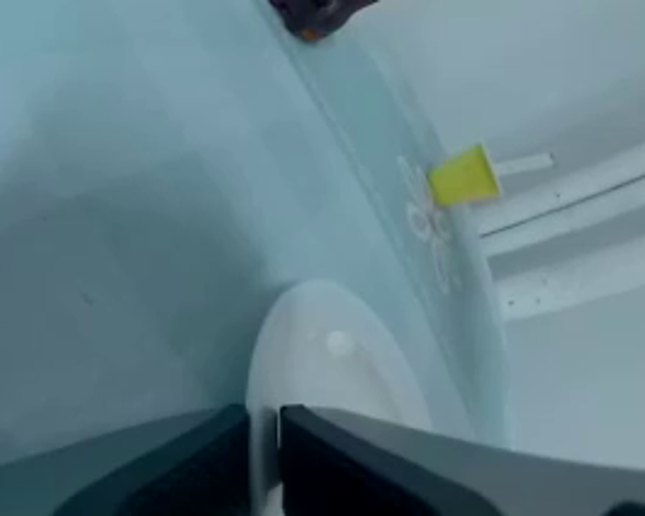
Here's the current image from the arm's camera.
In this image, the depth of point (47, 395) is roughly 64 millimetres.
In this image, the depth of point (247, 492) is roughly 101 millimetres.
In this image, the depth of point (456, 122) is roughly 906 millimetres.
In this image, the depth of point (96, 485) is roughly 57 millimetres.
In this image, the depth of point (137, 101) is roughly 107 millimetres.
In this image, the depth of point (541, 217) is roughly 706 millimetres.
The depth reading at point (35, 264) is 69 millimetres.
